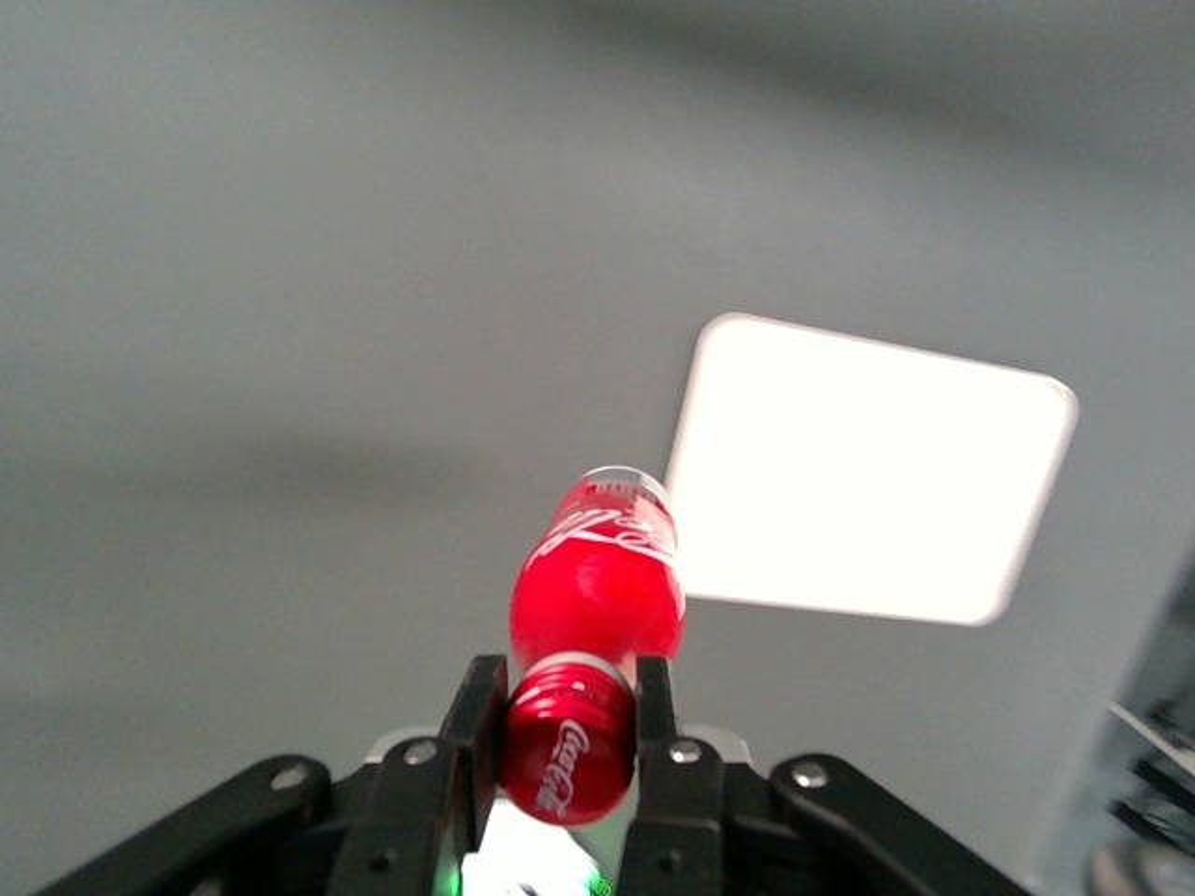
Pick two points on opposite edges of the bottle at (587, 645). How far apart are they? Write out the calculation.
Actual span ≈ 4.3 cm
Edges: (511, 640), (675, 651)
Span in pixels = √((675 − 511)² + (651 − 640)²) = 164 px
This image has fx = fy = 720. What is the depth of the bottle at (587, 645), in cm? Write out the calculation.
Depth = focal length × actual span ÷ span in pixels = 720 × 4.3 ÷ 164 = 18.9 cm
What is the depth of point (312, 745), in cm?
63.1
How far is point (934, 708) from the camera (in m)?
0.72
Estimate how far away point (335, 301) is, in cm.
53.1
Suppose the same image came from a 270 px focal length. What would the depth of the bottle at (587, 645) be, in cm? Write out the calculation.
Depth = focal length × actual span ÷ span in pixels = 270 × 4.3 ÷ 164 = 7.1 cm
